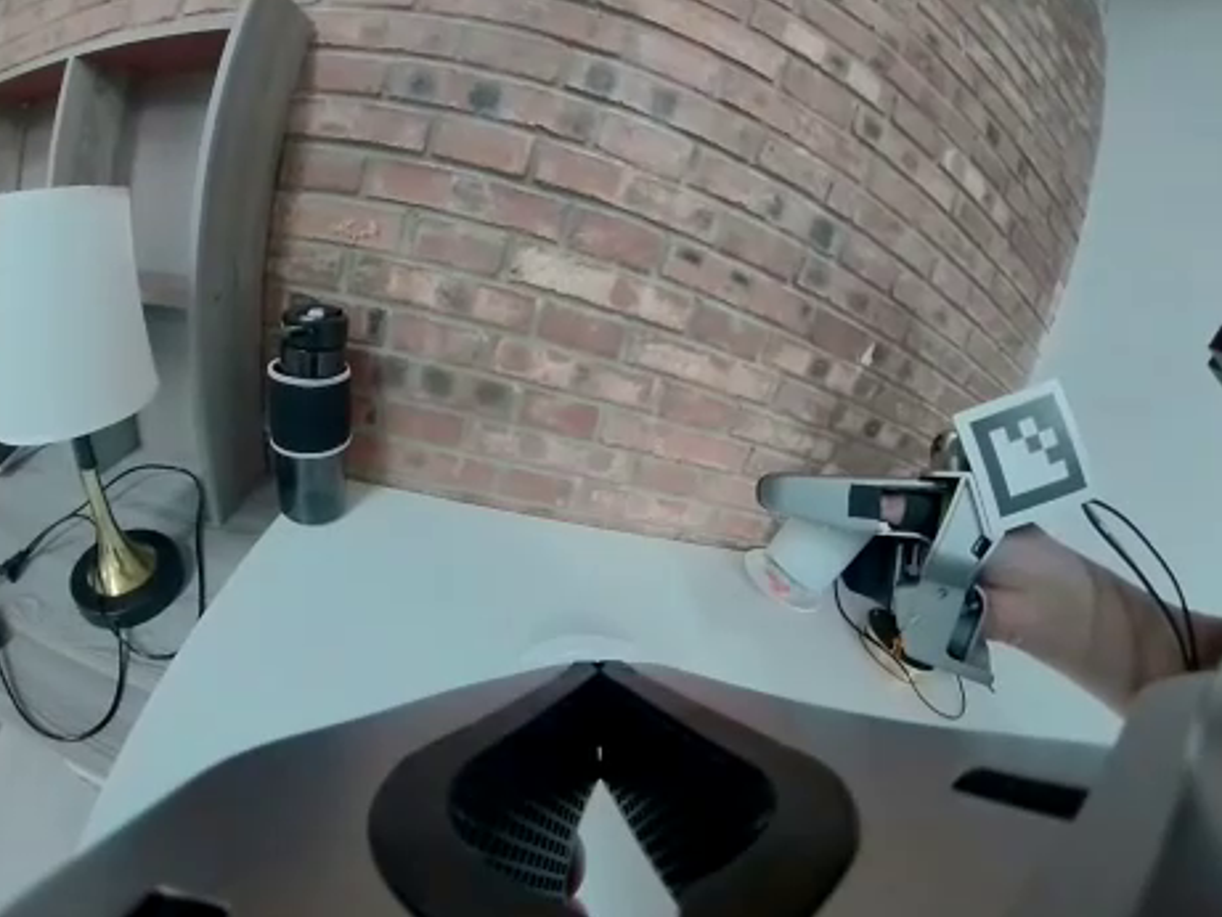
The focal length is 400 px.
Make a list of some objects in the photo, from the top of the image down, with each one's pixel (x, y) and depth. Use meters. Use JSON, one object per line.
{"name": "black water bottle", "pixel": [308, 380], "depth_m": 0.351}
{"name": "white cylindrical container", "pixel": [801, 560], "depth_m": 0.238}

